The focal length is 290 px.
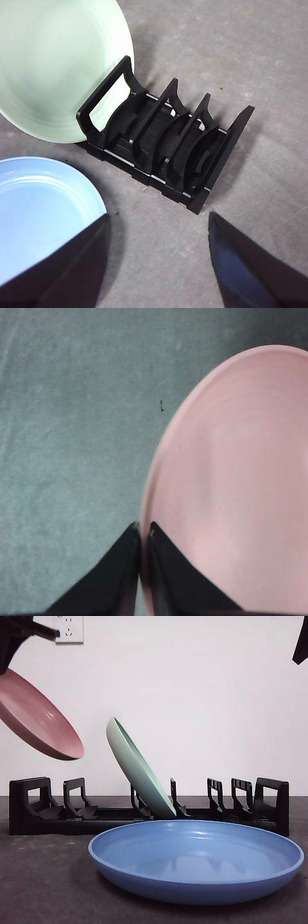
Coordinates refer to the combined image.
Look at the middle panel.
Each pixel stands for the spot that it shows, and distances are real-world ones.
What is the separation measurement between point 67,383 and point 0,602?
14.54 inches

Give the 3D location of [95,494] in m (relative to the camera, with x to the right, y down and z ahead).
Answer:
(-0.087, 0.048, 0.427)

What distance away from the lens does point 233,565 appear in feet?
0.56

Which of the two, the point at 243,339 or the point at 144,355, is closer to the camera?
the point at 243,339

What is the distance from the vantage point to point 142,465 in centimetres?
40.4

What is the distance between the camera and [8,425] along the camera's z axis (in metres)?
0.50

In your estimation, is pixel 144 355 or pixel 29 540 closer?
pixel 144 355

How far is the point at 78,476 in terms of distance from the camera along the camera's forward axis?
440 millimetres

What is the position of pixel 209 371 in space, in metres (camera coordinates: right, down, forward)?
(0.072, -0.119, 0.384)

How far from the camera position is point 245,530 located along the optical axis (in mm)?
177

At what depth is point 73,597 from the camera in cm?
7.2

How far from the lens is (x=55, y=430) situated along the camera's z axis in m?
0.46

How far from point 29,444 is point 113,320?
0.24m

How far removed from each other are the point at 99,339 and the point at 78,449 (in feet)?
0.57

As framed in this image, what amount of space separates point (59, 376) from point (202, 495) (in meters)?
0.39

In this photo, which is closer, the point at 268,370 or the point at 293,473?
the point at 268,370

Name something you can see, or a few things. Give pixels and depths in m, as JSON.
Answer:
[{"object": "pink plate", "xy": [255, 494], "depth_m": 0.179}]

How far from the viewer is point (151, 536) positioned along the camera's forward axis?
0.351ft
